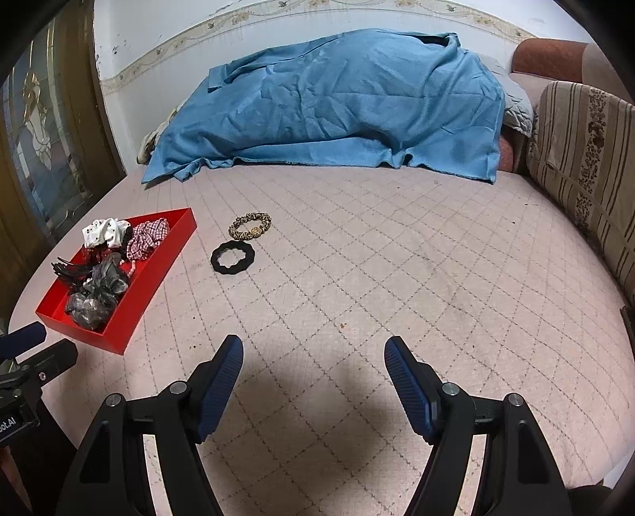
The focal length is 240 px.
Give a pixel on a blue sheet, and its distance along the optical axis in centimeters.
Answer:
(337,107), 44.8 centimeters

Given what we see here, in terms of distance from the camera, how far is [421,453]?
118 millimetres

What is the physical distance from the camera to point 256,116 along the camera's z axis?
48.7cm

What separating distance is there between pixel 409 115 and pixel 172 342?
0.591 m

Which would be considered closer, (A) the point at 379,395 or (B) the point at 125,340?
(A) the point at 379,395

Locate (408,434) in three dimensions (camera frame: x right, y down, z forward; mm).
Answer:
(65, 109, 130)

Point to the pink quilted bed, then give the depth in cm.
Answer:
(397, 254), 26.6 cm

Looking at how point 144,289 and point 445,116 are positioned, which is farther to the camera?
point 445,116

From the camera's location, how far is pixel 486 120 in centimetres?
37.5

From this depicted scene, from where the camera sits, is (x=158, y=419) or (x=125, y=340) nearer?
(x=158, y=419)

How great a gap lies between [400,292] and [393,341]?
131mm

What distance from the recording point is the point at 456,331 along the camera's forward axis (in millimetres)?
184

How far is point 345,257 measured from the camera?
0.888 ft

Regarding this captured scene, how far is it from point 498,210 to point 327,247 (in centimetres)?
30.8

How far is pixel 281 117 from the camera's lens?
0.484m

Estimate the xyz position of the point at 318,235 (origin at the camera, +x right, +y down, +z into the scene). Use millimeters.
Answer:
(6, -48, 305)

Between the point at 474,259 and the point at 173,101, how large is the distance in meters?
1.219

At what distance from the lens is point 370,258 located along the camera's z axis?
26.5cm

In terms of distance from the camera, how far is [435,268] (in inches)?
9.58
